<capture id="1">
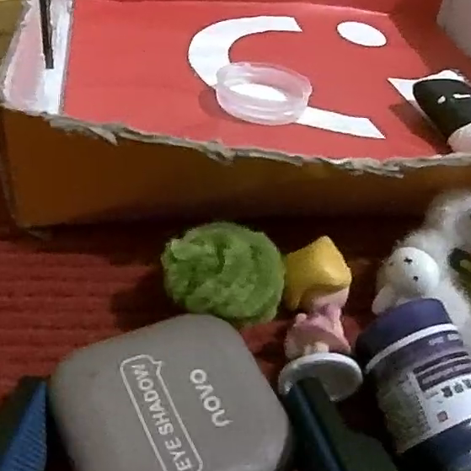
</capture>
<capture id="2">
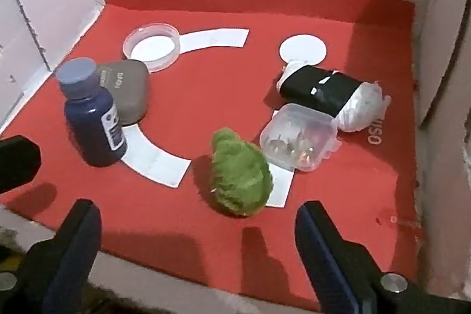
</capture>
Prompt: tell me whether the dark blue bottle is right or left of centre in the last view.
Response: left

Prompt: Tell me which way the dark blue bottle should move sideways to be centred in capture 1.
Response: left

